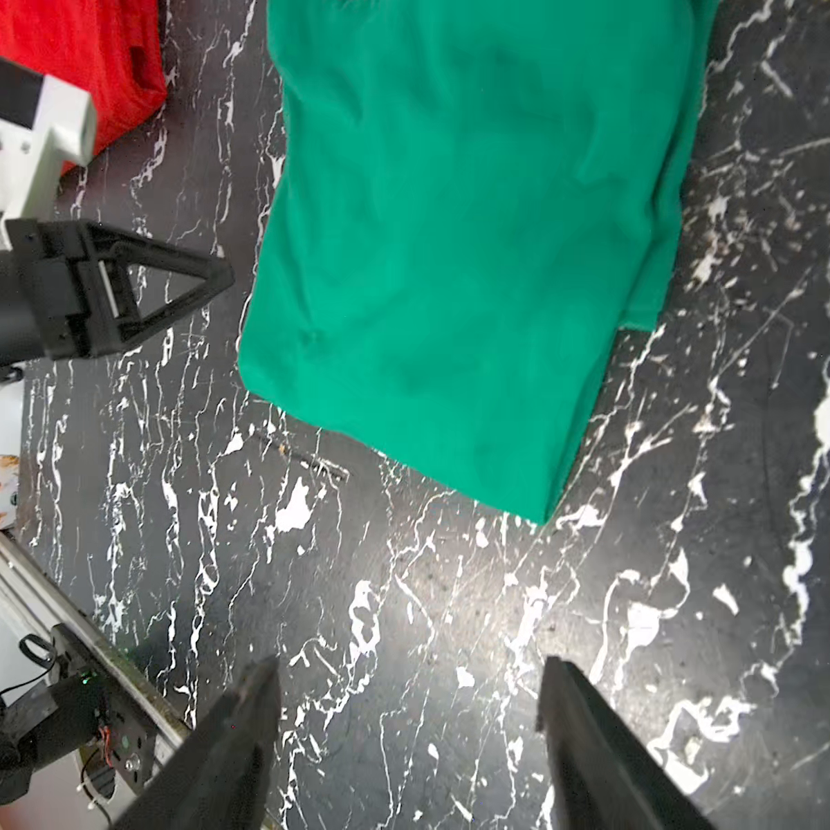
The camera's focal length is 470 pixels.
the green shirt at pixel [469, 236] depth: 221 millimetres
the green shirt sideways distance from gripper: right 26 millimetres
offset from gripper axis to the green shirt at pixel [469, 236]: right 26 millimetres / up 62 millimetres
